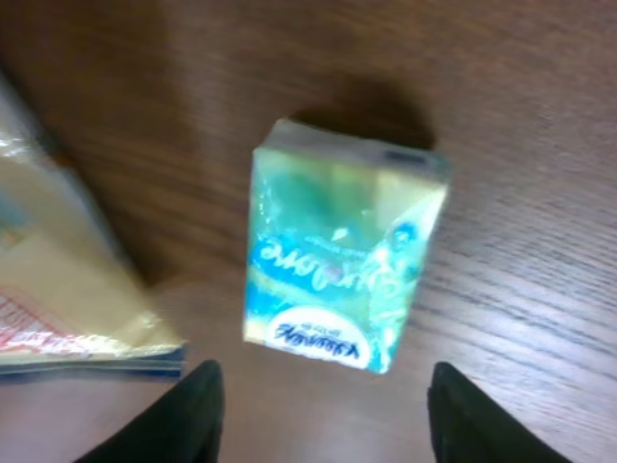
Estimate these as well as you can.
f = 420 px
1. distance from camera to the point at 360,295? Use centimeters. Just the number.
12.6
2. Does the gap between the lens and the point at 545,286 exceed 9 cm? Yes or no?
Yes
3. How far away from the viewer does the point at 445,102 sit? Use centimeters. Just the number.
12.1
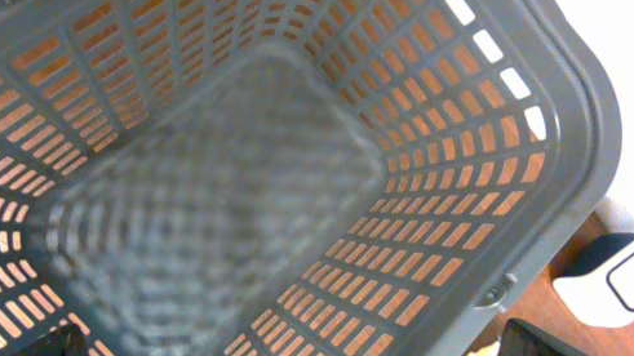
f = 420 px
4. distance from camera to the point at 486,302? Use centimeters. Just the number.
24.8
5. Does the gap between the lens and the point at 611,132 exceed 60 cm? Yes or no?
No
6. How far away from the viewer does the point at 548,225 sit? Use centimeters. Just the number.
26.7
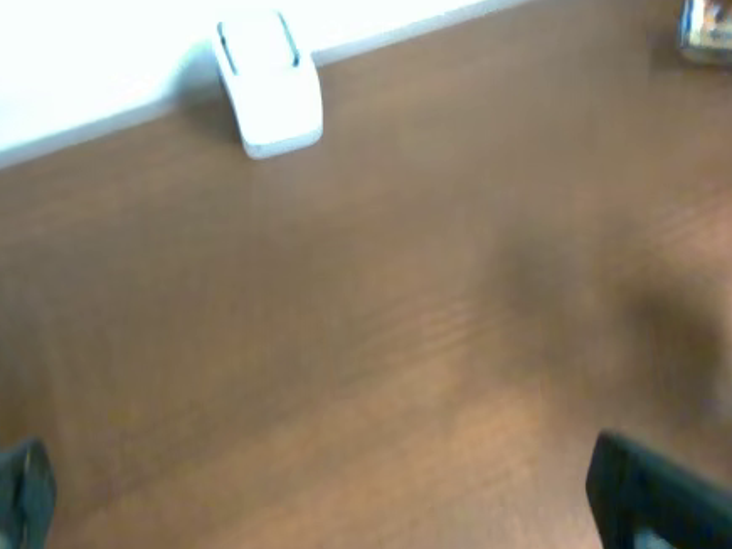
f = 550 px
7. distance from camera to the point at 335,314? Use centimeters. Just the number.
45.2
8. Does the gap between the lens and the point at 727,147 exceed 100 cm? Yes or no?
No
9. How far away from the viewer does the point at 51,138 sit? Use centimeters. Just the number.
57.6
